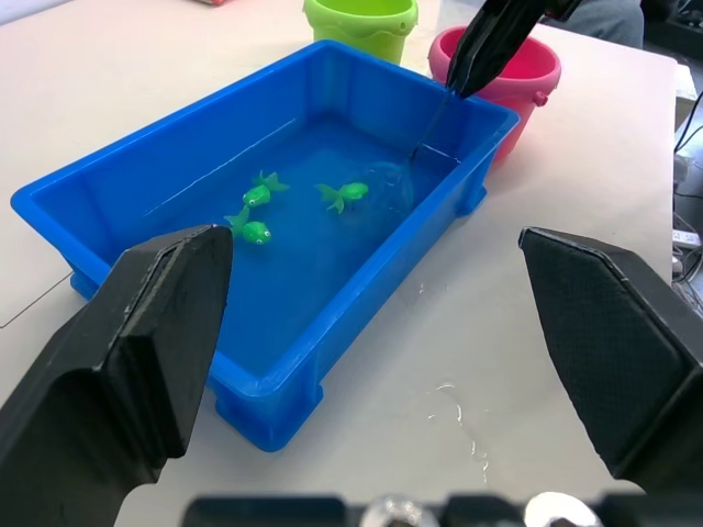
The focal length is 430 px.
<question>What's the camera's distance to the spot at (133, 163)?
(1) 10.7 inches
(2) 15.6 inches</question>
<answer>1</answer>
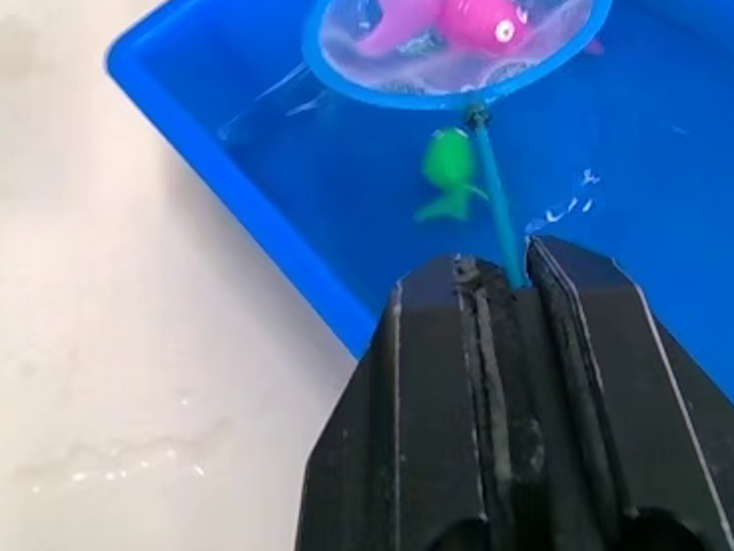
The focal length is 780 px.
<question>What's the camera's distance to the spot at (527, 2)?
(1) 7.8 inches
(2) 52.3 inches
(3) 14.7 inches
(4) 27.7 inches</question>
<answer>1</answer>
